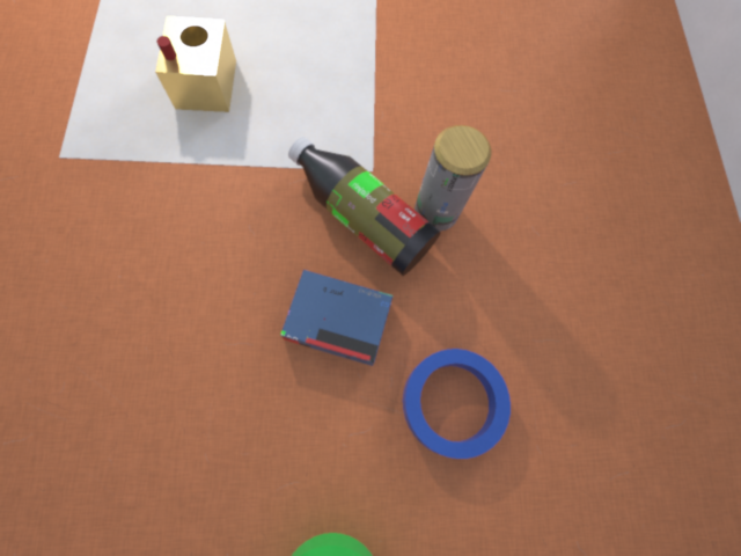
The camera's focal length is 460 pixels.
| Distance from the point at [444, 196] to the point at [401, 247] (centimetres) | 6.6 |
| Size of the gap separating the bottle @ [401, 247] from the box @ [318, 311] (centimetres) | 2.5 |
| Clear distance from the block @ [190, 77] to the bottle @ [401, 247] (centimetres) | 11.4 |
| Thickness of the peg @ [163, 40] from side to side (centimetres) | 1.5 |
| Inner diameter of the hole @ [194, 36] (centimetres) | 3.3 |
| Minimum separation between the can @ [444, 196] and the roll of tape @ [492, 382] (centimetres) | 14.0 |
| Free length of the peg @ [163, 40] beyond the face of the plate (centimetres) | 2.1 |
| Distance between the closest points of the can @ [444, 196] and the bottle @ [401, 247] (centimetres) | 0.8 |
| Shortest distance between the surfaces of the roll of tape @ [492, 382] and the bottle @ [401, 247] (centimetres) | 8.8 |
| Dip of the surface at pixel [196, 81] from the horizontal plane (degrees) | 90 |
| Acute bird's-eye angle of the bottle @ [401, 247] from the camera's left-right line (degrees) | 43 |
